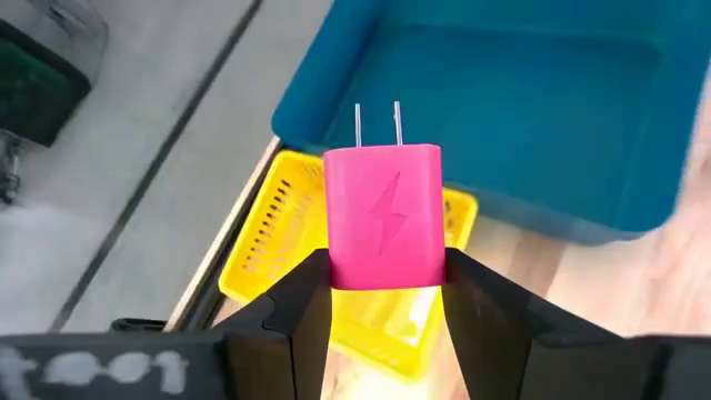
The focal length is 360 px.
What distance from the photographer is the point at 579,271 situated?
229 millimetres

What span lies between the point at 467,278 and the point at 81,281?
2060mm

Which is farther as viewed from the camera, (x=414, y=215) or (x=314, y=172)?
(x=314, y=172)

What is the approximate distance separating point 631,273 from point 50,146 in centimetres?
278.0

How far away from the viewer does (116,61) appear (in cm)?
220.9

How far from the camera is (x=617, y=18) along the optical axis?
263mm

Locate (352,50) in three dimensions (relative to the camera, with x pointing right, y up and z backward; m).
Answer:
(-0.005, 0.142, -0.333)

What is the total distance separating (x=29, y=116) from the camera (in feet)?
6.417

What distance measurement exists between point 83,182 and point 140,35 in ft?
3.297

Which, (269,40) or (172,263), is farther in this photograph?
(269,40)

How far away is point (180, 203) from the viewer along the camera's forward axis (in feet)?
5.250

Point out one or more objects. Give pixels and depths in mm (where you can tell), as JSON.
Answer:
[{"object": "yellow basket", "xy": [278, 250], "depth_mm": 287}, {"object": "prongs", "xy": [398, 125]}, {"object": "pink wall charger", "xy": [382, 211], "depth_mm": 97}]

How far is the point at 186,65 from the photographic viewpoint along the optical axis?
1.948 m

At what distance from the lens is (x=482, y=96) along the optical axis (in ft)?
0.964

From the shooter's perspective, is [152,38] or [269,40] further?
[152,38]

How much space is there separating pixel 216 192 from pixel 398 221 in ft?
5.208

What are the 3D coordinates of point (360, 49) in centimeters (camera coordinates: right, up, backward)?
(0.3, 14.7, -34.2)

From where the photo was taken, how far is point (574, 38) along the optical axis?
0.929 ft
